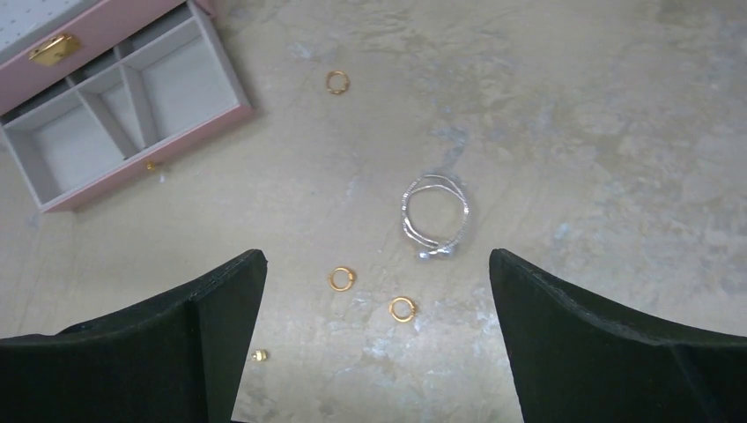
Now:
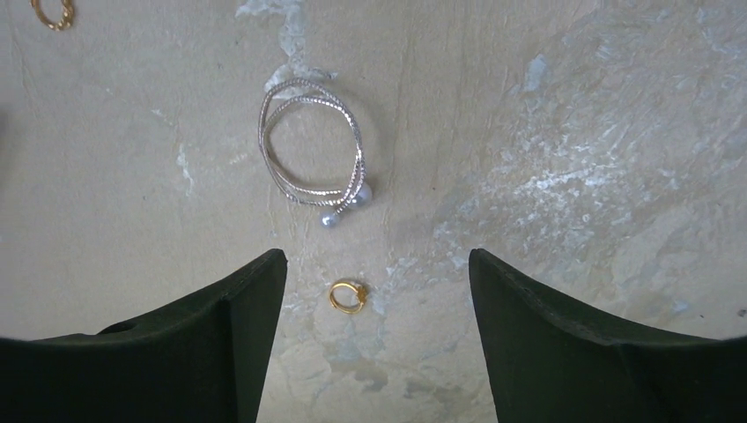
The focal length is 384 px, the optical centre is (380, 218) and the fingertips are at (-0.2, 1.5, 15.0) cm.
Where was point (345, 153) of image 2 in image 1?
[447, 225]
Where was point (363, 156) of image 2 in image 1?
[459, 230]
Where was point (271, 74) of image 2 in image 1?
[430, 167]
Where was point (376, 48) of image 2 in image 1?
[490, 182]
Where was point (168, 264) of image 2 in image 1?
[298, 238]
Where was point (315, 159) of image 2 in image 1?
[429, 220]
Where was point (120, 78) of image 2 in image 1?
[346, 128]
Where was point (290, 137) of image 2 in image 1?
[422, 202]
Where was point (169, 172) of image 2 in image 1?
[339, 187]
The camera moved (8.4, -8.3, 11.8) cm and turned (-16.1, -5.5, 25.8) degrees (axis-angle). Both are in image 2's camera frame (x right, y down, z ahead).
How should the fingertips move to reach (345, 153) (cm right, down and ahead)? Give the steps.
In image 1: (447, 225)
Lens distortion: small
With the camera's turn undone = (447, 225) rotated by (16.1, 5.5, -25.8) degrees = (460, 76)
Shift in x = 460 - 345 = 115 px
Pixels from centre = 460 - 380 = 80 px
Depth = (focal length · move right - pixels from centre · move ahead) / shift = (384 · 8.4 - 80 · 11.8) / 115 = (3225.6 - 944) / 115 = 2281.6 / 115 = 19.8 cm
Right of the camera = (x - centre x) · depth / focal length = (345 - 380) · 19.8 / 384 = -1.8 cm
Down from the camera = (y - centre y) · depth / focal length = (153 - 218) · 19.8 / 384 = -3.4 cm
Offset = (right, down, depth) - fingertips = (-1.8, -3.4, 19.8) - (-0.2, 1.5, 15.0) = (-1.6, -4.9, 4.8) cm
Is that point where the fingertips would close? no
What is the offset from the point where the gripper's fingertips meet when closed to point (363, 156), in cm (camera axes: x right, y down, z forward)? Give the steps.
In image 1: (459, 230)
Lens distortion: small
With the camera's turn undone = (459, 230) rotated by (16.1, 5.5, -25.8) degrees = (474, 75)
Shift in x = 474 - 363 = 111 px
Pixels from centre = 474 - 380 = 94 px
Depth = (focal length · move right - pixels from centre · move ahead) / shift = (384 · 8.4 - 94 · 11.8) / 111 = (3225.6 - 1109.2) / 111 = 2116.4 / 111 = 19.1 cm
Right of the camera = (x - centre x) · depth / focal length = (363 - 380) · 19.1 / 384 = -0.8 cm
Down from the camera = (y - centre y) · depth / focal length = (156 - 218) · 19.1 / 384 = -3.1 cm
Offset = (right, down, depth) - fingertips = (-0.8, -3.1, 19.1) - (-0.2, 1.5, 15.0) = (-0.6, -4.6, 4.1) cm
Is that point where the fingertips would close? no
